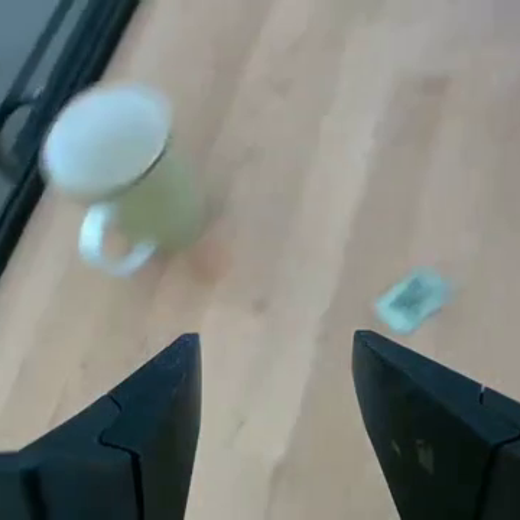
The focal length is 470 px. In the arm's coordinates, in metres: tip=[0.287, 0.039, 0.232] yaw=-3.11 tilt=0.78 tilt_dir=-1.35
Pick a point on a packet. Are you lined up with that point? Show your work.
Packet: pixel (410, 301)
Going straight down, the gripper lands at: (312, 429)
Error right in the picture: about 0.082 m
Error up in the picture: about 0.090 m
Picture right, in the arm's axes = (cos(yaw), sin(yaw)) = (cos(-3.11), sin(-3.11)) = (-1.000, -0.032)
Picture up, in the arm's axes = (-sin(yaw), cos(yaw)) = (0.032, -1.000)
Move = error right * picture right + error up * picture up = 0.082 * (-1.000, -0.032) + 0.090 * (0.032, -1.000) = (-0.079, -0.093) m
Goal = tip + move = (0.287, 0.039) + (-0.079, -0.093) = (0.208, -0.054) m
Distance to move = sqrt((-0.079)^2 + (-0.093)^2) = 0.122 m
Lined up (within 0.02 m)? 0.122 >= 0.02, so no
